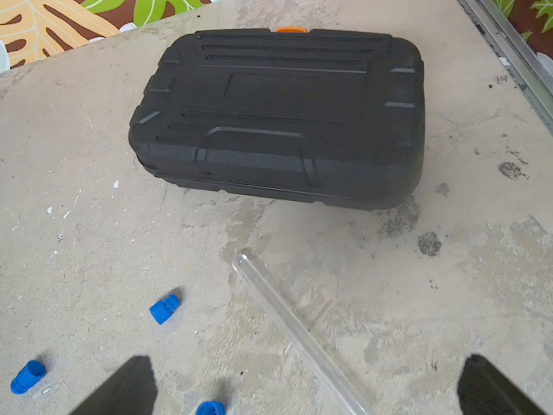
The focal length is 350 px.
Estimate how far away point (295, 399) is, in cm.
25.0
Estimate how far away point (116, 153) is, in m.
0.377
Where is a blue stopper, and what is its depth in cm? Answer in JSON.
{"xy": [30, 374], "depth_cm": 27.4}
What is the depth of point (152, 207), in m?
0.340
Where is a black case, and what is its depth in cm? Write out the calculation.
Location: (270, 114)
Opposite edges: (142, 99), (424, 126)
Apparent size = √((424 - 142)² + (126 - 99)²) = 283 px
True size ≈ 24.0 cm
Depth = focal length × true size / apparent size = 350 × 24.0 / 283 = 29.7 cm
